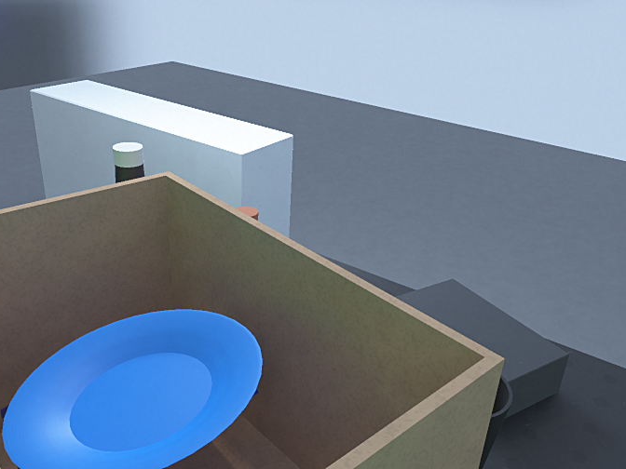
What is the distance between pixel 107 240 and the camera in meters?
0.583

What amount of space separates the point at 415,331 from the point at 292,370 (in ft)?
0.520

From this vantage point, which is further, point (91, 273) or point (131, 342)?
point (91, 273)

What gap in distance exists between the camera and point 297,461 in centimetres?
56.1

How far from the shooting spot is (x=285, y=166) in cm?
173.5

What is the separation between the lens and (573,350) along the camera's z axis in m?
0.752

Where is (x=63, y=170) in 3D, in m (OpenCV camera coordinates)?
(-0.824, -0.211, 2.041)

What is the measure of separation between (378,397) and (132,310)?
0.298m

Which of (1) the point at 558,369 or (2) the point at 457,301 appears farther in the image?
(2) the point at 457,301

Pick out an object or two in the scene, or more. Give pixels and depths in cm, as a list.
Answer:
- plate [134, 394]: 41.3 cm

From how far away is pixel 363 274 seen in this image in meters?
0.892

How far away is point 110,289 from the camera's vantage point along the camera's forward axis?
60.5 cm

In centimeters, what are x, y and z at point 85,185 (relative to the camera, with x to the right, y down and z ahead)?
(-73.8, -15.8, 199.9)

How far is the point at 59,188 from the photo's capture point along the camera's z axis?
2.093 meters

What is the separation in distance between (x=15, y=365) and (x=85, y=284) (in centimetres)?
9.4

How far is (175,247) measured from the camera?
626mm

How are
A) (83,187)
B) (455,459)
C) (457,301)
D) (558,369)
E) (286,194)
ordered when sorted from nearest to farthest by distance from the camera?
(455,459) → (558,369) → (457,301) → (286,194) → (83,187)

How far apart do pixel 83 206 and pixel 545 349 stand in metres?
0.492
